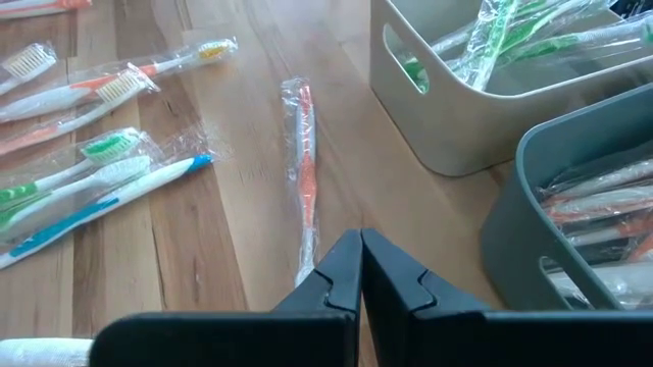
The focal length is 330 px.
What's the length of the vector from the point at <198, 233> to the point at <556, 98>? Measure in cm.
21.1cm
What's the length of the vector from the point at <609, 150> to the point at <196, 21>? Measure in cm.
34.4cm
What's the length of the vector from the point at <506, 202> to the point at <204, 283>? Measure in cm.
16.2cm
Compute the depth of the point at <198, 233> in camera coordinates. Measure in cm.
19.9cm
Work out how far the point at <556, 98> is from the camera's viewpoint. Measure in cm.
16.8cm
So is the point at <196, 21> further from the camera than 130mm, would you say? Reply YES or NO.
YES
